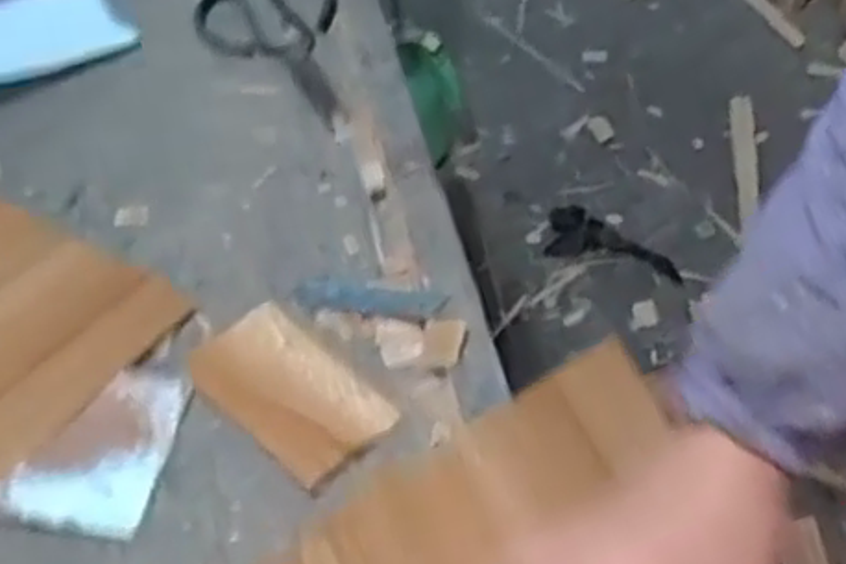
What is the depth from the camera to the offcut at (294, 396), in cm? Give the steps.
Edges: (220, 331), (355, 455)
Real size across the line of sight ≈ 10.5 cm
Size in pixels = √((355 − 220)² + (455 − 331)²) = 183 px
Focal length ≈ 1120 px
Depth = focal length × real size / size in pixels = 1120 × 10.5 / 183 = 64.3 cm
